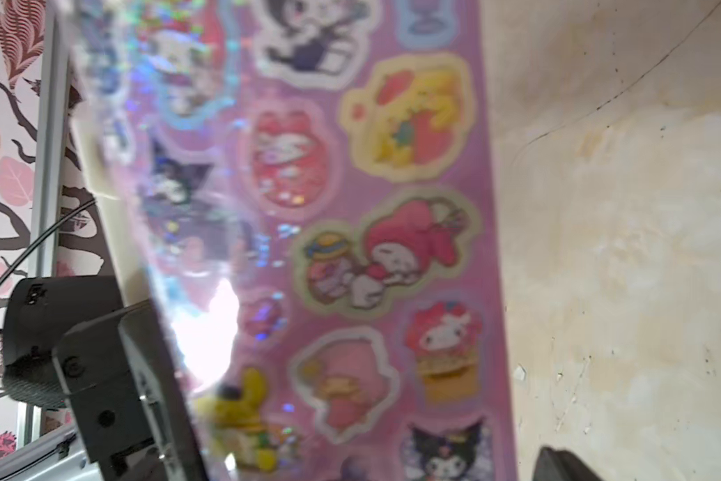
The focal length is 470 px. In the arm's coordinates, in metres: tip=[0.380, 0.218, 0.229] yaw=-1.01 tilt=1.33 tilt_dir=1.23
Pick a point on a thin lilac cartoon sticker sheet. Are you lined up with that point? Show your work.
Thin lilac cartoon sticker sheet: at (266, 3)
Going straight down, the gripper lands at: (357, 478)
Offset right in the picture ≈ 0.050 m (measured in the arm's xy plane; from this camera angle, the point appears left of the landing spot)
Offset up in the picture ≈ 0.059 m
Picture right, in the arm's axes = (cos(yaw), sin(yaw)) = (cos(-1.01), sin(-1.01)) = (0.532, -0.847)
Picture up, in the arm's axes = (-sin(yaw), cos(yaw)) = (0.847, 0.532)
Move = offset right × picture right + offset up × picture up = 0.050 × (0.532, -0.847) + 0.059 × (0.847, 0.532) = (0.077, -0.011) m
Goal = tip + move = (0.380, 0.218) + (0.077, -0.011) = (0.457, 0.207) m
Length of the move = √(0.077² + (-0.011)²) = 0.078 m
Lined up (within 0.02 m)? 0.078 ≥ 0.02, so no
